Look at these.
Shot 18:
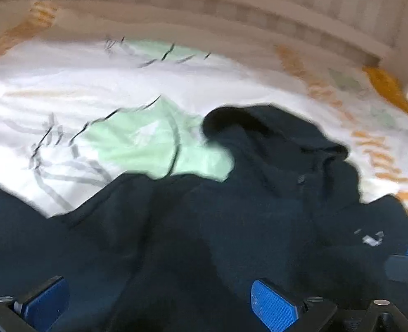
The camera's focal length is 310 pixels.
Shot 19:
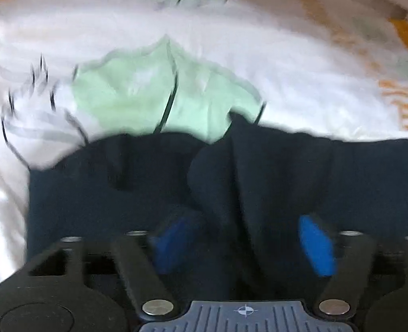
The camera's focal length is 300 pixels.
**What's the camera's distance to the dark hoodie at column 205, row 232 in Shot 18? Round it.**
Around 10 in.

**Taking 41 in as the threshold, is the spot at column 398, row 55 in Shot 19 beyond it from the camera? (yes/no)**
no

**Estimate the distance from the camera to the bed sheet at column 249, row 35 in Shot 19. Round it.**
I'd say 18 in.

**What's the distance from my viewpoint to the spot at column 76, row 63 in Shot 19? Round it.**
It's about 13 in away.

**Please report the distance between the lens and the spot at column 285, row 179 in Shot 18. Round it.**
Maybe 14 in.

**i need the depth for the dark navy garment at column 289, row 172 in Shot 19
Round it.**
Close to 8 in.

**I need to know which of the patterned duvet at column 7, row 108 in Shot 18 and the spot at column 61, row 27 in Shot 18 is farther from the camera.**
It's the spot at column 61, row 27 in Shot 18.

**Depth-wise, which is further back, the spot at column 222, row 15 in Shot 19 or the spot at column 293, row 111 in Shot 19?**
My answer is the spot at column 222, row 15 in Shot 19.

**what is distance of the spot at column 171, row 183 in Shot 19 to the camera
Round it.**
I'd say 8 in.

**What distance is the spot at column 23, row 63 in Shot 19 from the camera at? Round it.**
Roughly 12 in from the viewpoint.

